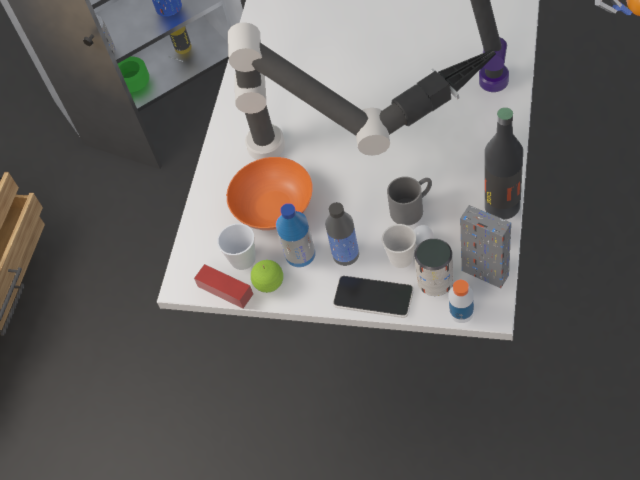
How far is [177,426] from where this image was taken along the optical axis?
259.7cm

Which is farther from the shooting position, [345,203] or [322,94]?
[345,203]

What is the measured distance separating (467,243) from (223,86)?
80.2 cm

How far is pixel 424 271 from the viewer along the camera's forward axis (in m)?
1.939

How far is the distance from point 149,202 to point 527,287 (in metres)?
1.158

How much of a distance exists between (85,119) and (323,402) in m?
1.164

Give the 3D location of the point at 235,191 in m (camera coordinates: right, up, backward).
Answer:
(-0.186, 0.107, -2.184)

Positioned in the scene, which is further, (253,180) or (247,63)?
(253,180)

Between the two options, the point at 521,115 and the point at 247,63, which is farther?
the point at 521,115

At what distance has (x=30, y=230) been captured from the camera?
2.749 metres

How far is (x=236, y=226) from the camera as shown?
2.086 m

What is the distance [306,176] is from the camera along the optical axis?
85.24 inches

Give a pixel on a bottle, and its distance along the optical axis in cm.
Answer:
[503, 169], 194.6 cm

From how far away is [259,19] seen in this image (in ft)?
8.265

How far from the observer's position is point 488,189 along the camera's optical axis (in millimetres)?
2029

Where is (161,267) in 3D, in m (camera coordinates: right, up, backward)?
(-0.461, -0.080, -2.880)

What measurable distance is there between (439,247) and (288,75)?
1.514 feet

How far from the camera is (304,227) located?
6.568ft
